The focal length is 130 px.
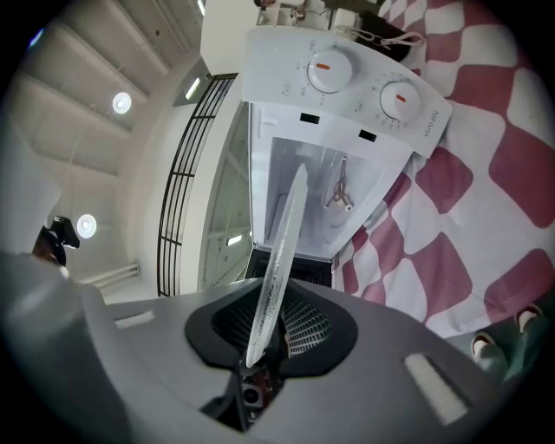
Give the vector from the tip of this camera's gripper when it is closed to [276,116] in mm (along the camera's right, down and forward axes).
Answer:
(4, -180, 31)

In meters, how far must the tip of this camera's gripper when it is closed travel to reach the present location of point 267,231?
0.237

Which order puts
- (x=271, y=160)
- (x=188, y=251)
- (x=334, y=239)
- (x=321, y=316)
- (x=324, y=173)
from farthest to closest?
(x=188, y=251) → (x=324, y=173) → (x=334, y=239) → (x=271, y=160) → (x=321, y=316)

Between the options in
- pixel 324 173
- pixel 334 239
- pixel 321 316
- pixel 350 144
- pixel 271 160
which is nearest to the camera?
pixel 321 316

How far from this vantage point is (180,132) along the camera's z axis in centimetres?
236.1

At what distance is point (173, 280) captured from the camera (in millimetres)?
2486

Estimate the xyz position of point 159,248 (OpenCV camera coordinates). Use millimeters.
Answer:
(-2820, 705, 2430)

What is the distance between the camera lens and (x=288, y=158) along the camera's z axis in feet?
1.450

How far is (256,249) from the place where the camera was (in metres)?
0.366

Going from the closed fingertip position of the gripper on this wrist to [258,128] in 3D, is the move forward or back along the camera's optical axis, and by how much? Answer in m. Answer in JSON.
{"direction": "forward", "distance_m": 0.045}

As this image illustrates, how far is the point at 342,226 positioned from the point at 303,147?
0.953 feet

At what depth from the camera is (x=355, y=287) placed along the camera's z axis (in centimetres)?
24.3

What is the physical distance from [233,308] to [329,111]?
182 millimetres

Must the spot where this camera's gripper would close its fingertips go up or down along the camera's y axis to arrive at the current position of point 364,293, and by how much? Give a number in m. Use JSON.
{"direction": "down", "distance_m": 0.094}

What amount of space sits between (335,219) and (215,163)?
2640mm

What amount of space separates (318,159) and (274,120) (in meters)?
0.327

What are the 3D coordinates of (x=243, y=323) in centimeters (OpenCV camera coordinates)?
(-2.6, 7.5, 7.8)

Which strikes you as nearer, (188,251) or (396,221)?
(396,221)

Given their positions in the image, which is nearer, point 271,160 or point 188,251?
point 271,160

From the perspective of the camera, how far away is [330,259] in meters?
0.369

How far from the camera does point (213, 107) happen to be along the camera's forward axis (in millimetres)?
2409

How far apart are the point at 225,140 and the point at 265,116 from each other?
2.807 meters

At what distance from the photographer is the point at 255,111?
13.5 centimetres

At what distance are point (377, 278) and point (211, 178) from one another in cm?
275.1

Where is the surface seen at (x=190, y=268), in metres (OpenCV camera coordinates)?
(-1.854, 1.041, 2.338)

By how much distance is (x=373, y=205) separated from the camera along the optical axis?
209 millimetres

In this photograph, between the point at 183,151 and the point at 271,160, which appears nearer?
the point at 271,160
